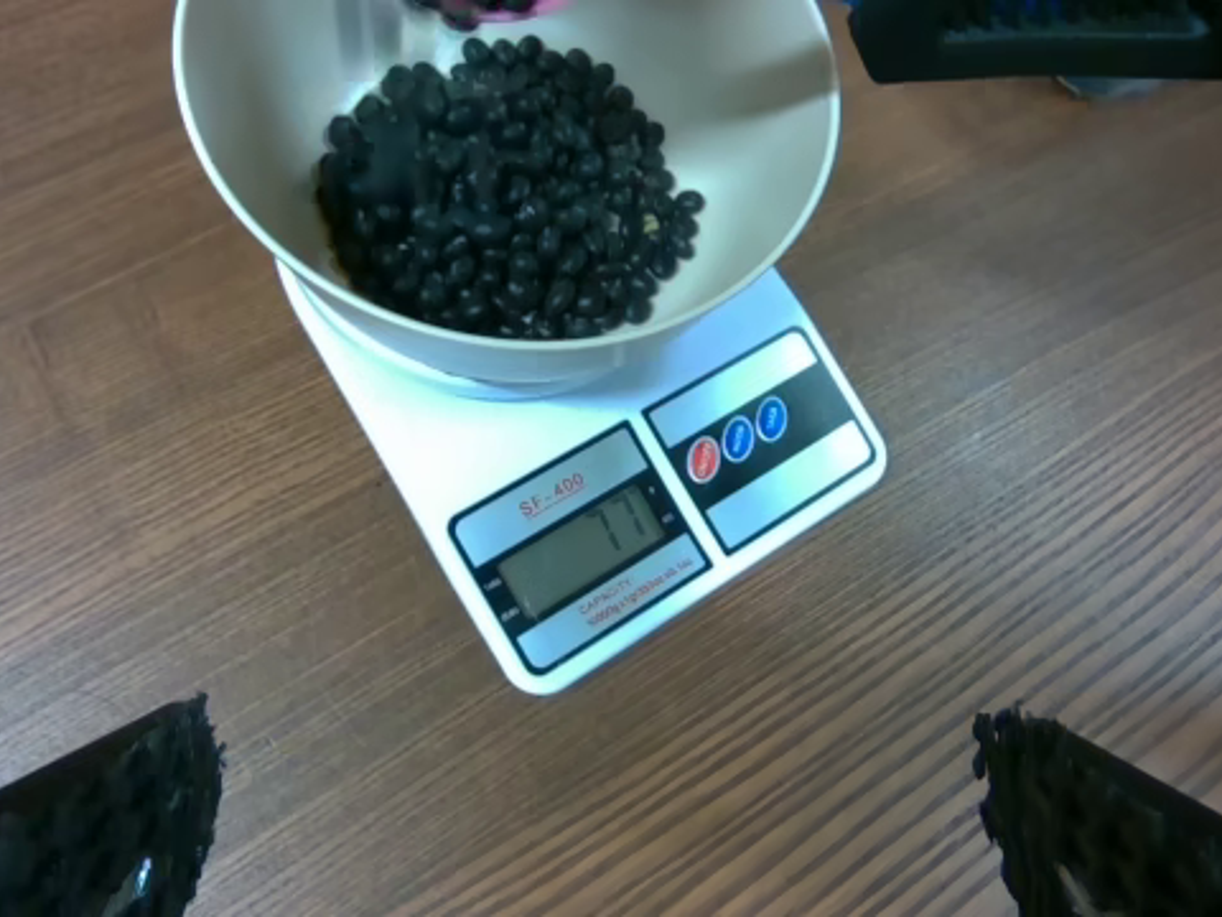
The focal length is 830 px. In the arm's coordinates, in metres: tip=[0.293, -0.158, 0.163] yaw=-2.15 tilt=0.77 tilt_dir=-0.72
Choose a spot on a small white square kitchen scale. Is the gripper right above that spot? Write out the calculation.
Small white square kitchen scale: pixel (571, 648)
Spot straight below the gripper: (544, 731)
Error right in the picture ≈ 0.007 m
Error up in the picture ≈ 0.025 m
Picture right, in the arm's axes = (cos(yaw), sin(yaw)) = (cos(-2.15), sin(-2.15)) = (-0.547, -0.837)
Picture up, in the arm's axes = (-sin(yaw), cos(yaw)) = (0.837, -0.547)
Move = error right · picture right + error up · picture up = 0.007 · (-0.547, -0.837) + 0.025 · (0.837, -0.547) = (0.017, -0.020) m
Target = tip + move = (0.293, -0.158) + (0.017, -0.020) = (0.310, -0.178) m
Length of the move = √(0.017² + (-0.020)²) = 0.026 m
Lined up (within 0.02 m)? 0.026 ≥ 0.02, so no
